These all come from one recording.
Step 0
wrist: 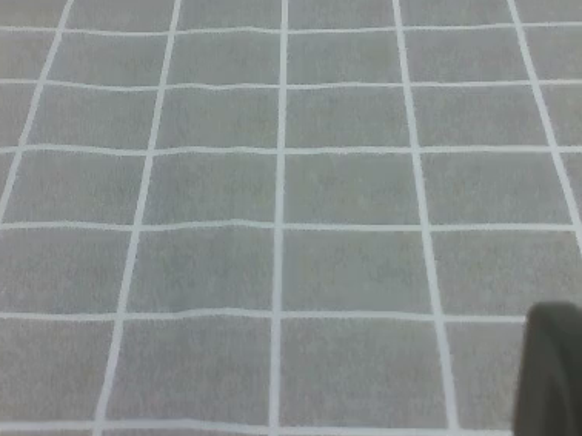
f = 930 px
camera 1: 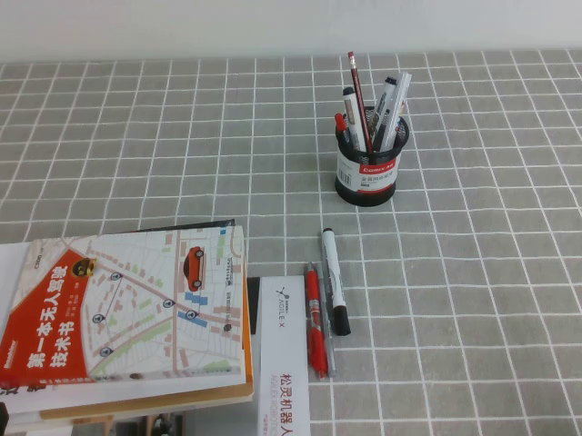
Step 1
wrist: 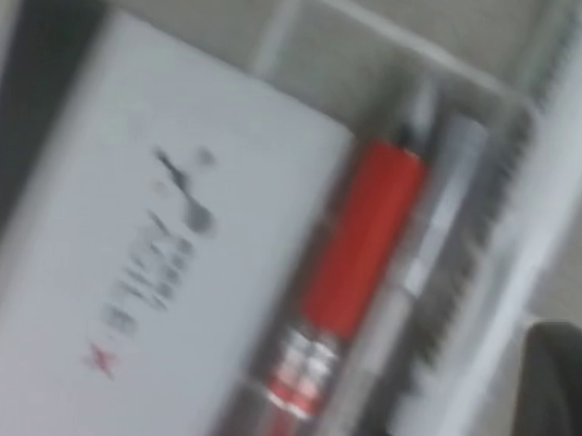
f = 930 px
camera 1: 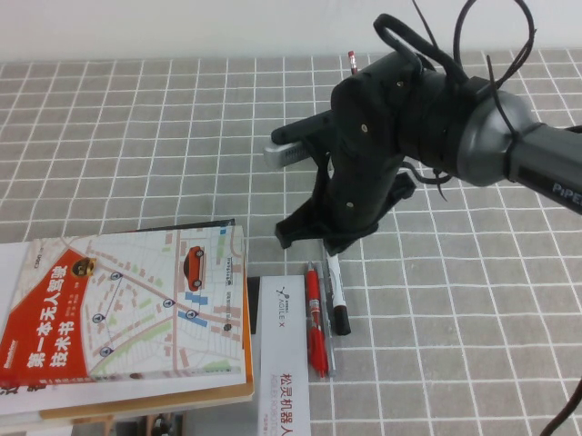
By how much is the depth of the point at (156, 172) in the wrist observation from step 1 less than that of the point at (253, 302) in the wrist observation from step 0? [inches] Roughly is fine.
3 in
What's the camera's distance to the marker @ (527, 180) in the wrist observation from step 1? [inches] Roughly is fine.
8 in
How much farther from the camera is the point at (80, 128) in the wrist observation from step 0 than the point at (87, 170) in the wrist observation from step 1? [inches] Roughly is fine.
6 in
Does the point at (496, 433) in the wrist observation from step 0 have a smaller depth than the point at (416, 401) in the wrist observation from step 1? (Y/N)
N
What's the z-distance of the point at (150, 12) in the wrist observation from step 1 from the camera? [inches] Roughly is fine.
8 in
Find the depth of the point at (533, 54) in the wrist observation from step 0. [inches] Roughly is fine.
15 in
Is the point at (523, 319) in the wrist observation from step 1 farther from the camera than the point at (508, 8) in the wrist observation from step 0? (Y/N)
N
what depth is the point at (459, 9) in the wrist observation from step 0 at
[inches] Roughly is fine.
16 in
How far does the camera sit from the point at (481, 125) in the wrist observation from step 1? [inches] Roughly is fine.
8 in
